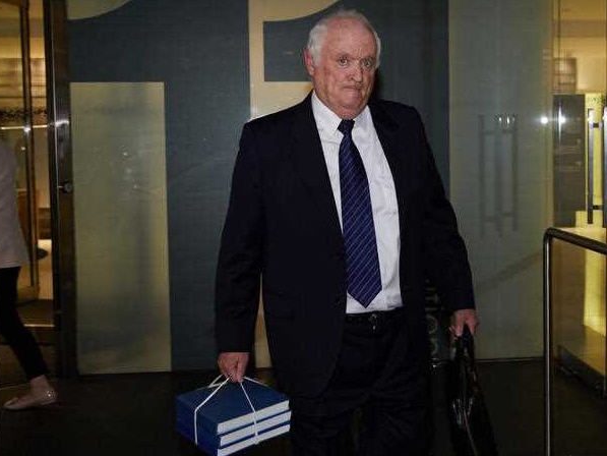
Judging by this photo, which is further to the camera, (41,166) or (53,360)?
(41,166)

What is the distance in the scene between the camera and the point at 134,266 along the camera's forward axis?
490 centimetres

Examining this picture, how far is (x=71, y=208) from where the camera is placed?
15.9 feet

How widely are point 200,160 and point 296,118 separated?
2573mm

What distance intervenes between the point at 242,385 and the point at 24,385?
2951 mm

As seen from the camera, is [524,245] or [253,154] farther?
[524,245]

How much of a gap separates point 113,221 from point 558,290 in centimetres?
255

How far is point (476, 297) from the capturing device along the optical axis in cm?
498

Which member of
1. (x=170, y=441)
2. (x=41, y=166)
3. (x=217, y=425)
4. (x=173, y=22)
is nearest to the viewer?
(x=217, y=425)

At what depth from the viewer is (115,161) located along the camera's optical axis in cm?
484

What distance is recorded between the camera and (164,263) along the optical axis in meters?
4.91

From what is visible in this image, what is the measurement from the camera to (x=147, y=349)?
4.97 metres

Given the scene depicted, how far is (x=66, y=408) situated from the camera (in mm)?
4454

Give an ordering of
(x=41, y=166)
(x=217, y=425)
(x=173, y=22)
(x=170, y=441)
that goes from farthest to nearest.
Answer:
(x=41, y=166) > (x=173, y=22) > (x=170, y=441) > (x=217, y=425)

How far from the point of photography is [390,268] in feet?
7.51

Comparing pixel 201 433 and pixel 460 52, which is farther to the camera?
pixel 460 52

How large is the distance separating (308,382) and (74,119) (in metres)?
3.01

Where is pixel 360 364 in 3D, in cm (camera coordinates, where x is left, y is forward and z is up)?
(-15, 226, -36)

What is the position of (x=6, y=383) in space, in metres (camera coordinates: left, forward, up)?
(1.68, 4.95, -0.88)

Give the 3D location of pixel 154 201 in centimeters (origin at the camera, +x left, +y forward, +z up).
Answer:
(83, 487, 15)

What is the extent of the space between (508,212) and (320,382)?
3021 millimetres

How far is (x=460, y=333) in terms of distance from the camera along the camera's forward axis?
8.05 ft

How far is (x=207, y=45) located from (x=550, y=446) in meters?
2.84
